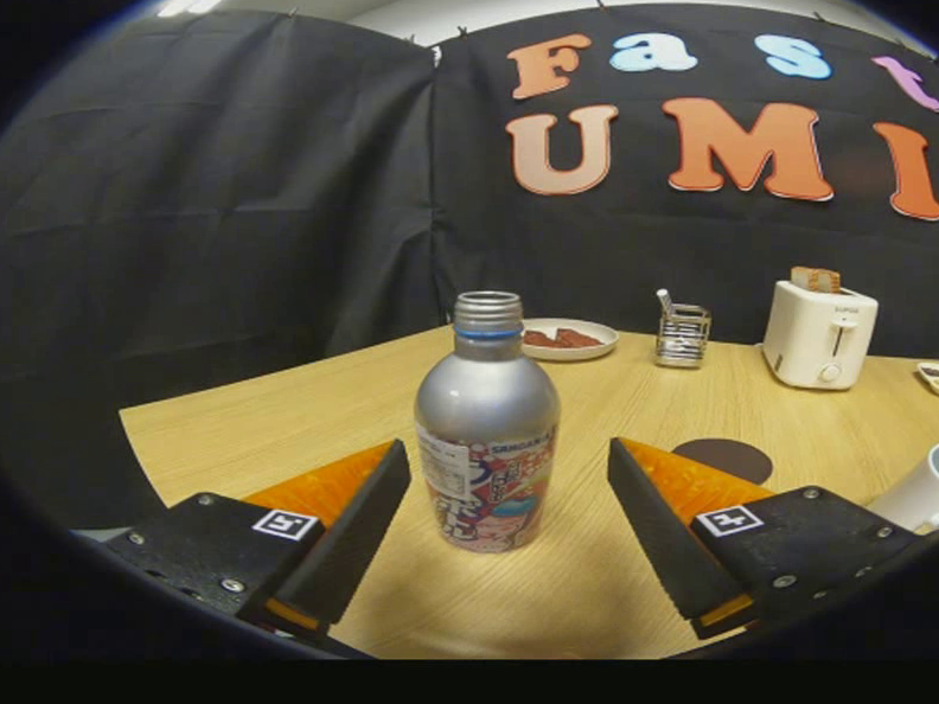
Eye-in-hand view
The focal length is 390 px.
To bring the camera into contact with one of the white toaster or the bottle @ column 489, row 400, which needs more travel? -> the white toaster
False or true: from the camera, it is false that the white toaster is left of the bottle @ column 489, row 400? -> true
From which side should air be blown at the white toaster to move it away from the photo's middle, right or left? -> left
If a cord tied at the lens exactly reached the bottle @ column 489, row 400, would it be too short for the white toaster? -> yes
